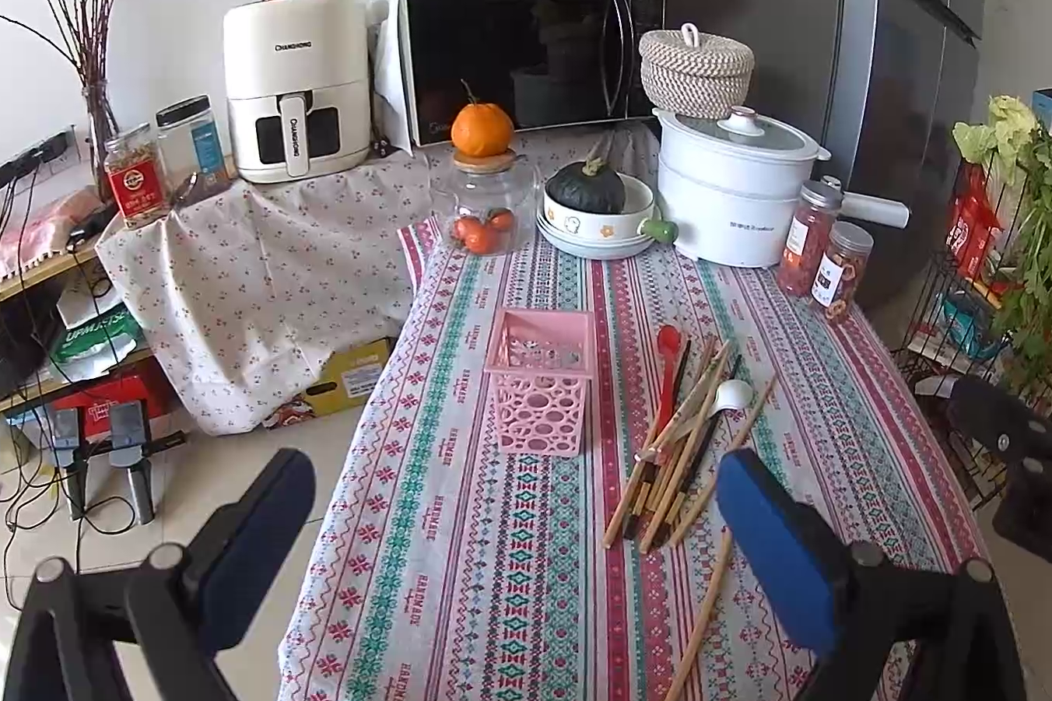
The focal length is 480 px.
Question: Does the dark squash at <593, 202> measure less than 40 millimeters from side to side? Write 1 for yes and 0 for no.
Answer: 0

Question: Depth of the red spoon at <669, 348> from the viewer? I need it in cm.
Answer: Along the camera's viewing axis, the red spoon at <669, 348> is 48.0 centimeters out.

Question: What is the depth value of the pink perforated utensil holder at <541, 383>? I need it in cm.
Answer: The camera sees the pink perforated utensil holder at <541, 383> at a depth of 33.8 centimeters.

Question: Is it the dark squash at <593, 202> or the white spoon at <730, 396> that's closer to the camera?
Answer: Looking at the dark squash at <593, 202> and the white spoon at <730, 396>, the camera sits closer to the white spoon.

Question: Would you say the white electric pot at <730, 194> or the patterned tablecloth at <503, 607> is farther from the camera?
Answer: From the camera's viewpoint, the farther of the white electric pot at <730, 194> and the patterned tablecloth at <503, 607> is the white electric pot.

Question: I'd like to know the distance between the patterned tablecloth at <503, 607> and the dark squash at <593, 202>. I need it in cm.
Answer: A straight line from the patterned tablecloth at <503, 607> to the dark squash at <593, 202> would be 46.6 centimeters long.

